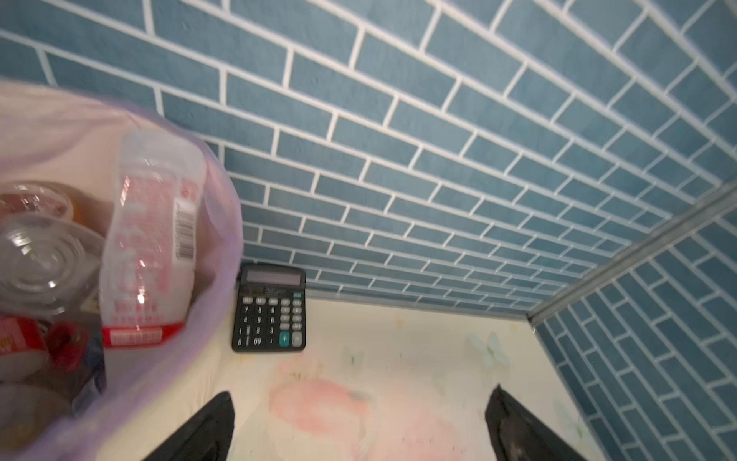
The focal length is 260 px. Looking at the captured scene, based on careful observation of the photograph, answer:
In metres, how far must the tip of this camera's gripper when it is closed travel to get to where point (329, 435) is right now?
0.375

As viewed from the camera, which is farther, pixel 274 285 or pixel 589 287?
pixel 589 287

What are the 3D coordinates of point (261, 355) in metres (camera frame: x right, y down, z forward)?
(-0.162, 0.161, 0.432)

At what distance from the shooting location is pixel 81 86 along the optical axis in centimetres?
26.7

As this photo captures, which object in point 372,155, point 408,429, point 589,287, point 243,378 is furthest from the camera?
point 589,287

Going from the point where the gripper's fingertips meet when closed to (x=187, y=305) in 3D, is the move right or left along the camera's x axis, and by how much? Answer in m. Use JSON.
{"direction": "left", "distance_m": 0.132}

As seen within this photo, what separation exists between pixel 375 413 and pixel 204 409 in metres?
0.425

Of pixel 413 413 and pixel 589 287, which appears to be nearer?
pixel 413 413

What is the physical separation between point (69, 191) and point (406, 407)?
1.764 feet

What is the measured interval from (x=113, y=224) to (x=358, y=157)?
0.272m

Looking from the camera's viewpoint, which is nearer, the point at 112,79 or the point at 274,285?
the point at 112,79

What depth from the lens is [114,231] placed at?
17.7cm

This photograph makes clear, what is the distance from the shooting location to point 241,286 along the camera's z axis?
463mm

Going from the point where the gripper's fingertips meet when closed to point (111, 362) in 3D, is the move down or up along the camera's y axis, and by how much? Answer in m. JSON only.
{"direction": "down", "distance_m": 0.019}

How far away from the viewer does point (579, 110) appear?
1.157 ft

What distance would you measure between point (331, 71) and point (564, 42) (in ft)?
0.865

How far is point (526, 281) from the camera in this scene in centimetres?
68.1

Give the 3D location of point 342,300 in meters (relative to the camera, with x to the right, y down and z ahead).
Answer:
(-0.035, 0.101, 0.569)

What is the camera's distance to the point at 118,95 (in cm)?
27.7

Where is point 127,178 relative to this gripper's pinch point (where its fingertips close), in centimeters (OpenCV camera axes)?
(-16.0, -9.9, 8.5)

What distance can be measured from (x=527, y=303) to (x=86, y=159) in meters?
0.961

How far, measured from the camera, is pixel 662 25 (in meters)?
0.290

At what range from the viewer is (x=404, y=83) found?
0.302 meters

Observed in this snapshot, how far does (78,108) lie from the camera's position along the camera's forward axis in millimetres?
214

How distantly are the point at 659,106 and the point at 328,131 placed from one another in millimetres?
464

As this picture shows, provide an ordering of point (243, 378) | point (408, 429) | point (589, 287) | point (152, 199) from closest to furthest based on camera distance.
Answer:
point (152, 199)
point (243, 378)
point (408, 429)
point (589, 287)

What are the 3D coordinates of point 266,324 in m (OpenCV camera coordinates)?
(-0.160, 0.117, 0.449)
